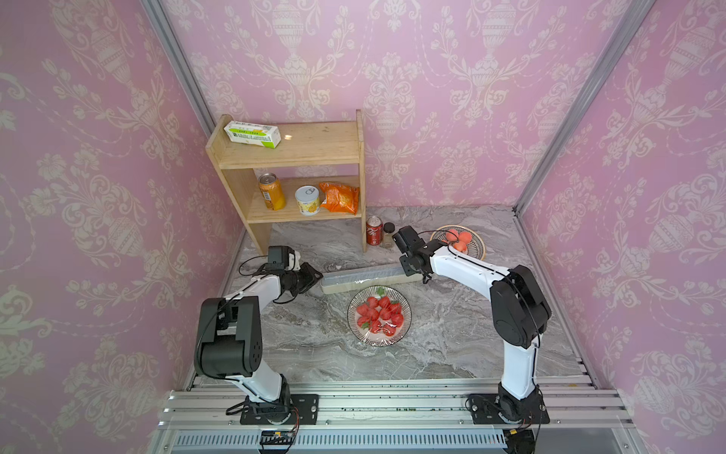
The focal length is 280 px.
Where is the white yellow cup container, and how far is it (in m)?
(308, 199), 0.880 m
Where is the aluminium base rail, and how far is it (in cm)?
(440, 411), 76.6 cm
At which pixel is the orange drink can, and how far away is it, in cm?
(272, 190), 85.5 cm
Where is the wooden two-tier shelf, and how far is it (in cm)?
(236, 162), 74.5 cm
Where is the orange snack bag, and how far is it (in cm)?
(338, 198), 89.8 cm
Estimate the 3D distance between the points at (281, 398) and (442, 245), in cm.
52.7
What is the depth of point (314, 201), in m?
0.881
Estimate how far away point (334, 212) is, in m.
0.918
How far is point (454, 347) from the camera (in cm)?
85.9
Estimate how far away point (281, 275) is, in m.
0.708
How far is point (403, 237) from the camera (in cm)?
76.9
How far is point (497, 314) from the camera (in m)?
0.526
